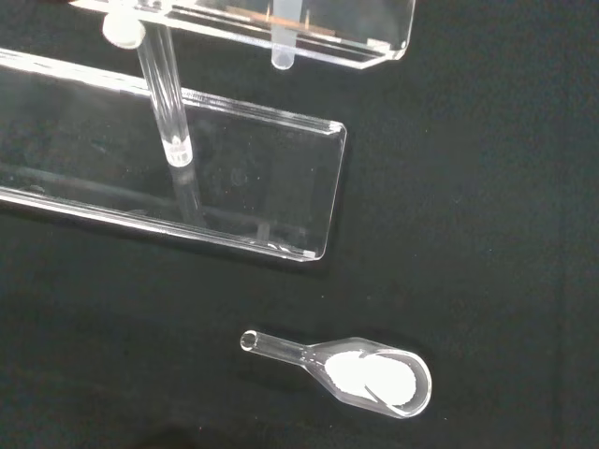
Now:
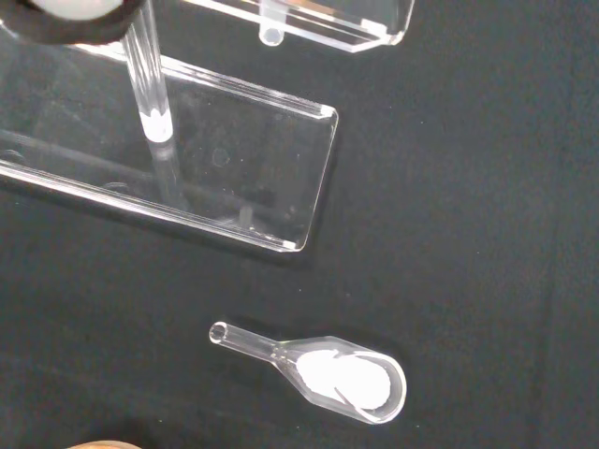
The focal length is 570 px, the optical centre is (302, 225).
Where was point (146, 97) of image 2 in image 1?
[168, 125]
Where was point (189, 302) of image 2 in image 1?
[219, 314]
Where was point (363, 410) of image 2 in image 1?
[393, 406]
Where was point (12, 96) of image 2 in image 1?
[41, 134]
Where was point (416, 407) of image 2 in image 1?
[441, 400]
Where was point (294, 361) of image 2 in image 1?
[322, 363]
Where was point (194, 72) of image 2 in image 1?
[209, 100]
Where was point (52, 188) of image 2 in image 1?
[84, 216]
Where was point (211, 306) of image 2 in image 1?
[239, 315]
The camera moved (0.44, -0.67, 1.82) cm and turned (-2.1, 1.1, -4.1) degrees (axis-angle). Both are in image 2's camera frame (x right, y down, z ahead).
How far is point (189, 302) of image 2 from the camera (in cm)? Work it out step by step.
Same point in image 1: (219, 314)
Lens distortion: small
With the camera's turn undone = (219, 314) rotated by (2.1, -1.1, 4.1) degrees = (203, 286)
Shift in y = 286 - 302 = -16 px
Pixels from centre = 286 - 225 = 61 px
Depth = (focal length * move down - pixels from centre * move ahead) / shift = (570 * (-0.67) - 61 * 1.82) / (-16) = (-381.9 - 111.02) / (-16) = -492.92 / (-16) = 30.8 cm
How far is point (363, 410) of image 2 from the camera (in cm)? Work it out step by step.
Same point in image 1: (393, 406)
Lens distortion: small
With the camera's turn undone = (393, 406) rotated by (2.1, -1.1, 4.1) degrees = (369, 388)
Shift in y = 388 - 410 = -22 px
Pixels from centre = 388 - 225 = 163 px
Depth = (focal length * move down - pixels from centre * move ahead) / shift = (570 * (-0.67) - 163 * 1.82) / (-22) = (-381.9 - 296.66) / (-22) = -678.56 / (-22) = 30.8 cm
